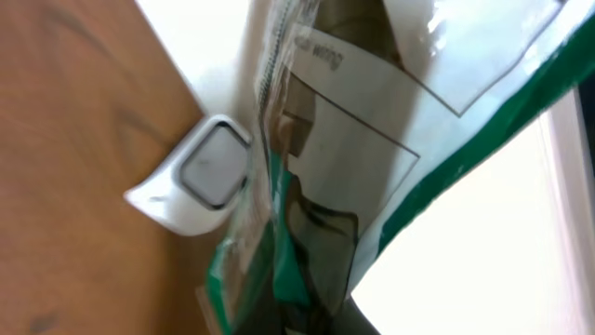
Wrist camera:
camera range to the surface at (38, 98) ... 28 cm
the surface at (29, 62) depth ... 28 cm
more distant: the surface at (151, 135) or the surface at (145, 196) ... The surface at (151, 135)
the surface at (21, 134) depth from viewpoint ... 27 cm
